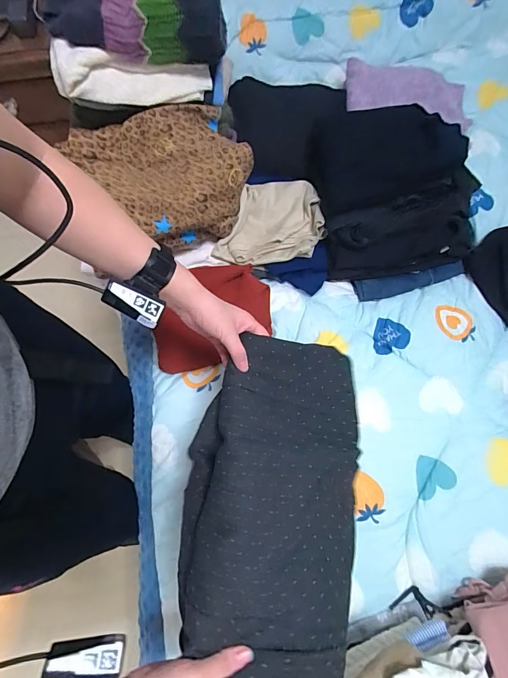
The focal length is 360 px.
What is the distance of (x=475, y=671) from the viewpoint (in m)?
0.438

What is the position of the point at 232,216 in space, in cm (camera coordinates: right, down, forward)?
(-4.2, -23.4, 69.7)

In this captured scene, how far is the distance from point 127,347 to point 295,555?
54.3 centimetres

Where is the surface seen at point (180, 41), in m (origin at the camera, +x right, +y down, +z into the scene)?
(-0.116, -0.469, 0.580)

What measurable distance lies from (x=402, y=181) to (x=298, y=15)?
51.7 centimetres

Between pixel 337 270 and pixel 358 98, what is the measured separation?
0.384m

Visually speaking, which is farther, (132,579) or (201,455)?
(132,579)

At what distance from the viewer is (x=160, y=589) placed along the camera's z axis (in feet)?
2.064

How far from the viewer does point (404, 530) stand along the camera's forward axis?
646 mm

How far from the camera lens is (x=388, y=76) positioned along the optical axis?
83.2 cm

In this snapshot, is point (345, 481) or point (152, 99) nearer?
point (345, 481)

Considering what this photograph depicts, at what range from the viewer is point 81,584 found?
41.60 inches

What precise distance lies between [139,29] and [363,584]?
99.0cm

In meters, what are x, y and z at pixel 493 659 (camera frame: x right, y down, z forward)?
(0.329, 0.440, 0.480)

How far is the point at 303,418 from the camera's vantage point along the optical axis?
1.612ft

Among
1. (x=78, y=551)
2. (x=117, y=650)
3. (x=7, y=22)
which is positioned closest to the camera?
(x=117, y=650)

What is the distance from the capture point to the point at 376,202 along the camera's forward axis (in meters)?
0.689

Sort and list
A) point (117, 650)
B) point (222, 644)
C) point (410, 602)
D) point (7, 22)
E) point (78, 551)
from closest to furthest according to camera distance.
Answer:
1. point (117, 650)
2. point (222, 644)
3. point (78, 551)
4. point (410, 602)
5. point (7, 22)

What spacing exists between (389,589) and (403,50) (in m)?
1.160

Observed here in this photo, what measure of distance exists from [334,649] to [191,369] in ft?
1.623

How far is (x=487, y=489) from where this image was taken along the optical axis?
65.6 centimetres

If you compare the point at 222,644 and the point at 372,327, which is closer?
the point at 222,644

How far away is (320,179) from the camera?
769 mm
